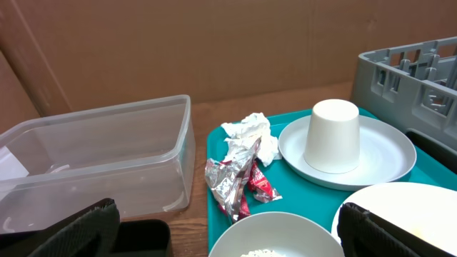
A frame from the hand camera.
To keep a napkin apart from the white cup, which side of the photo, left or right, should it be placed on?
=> left
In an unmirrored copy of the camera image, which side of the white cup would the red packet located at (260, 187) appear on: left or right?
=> left
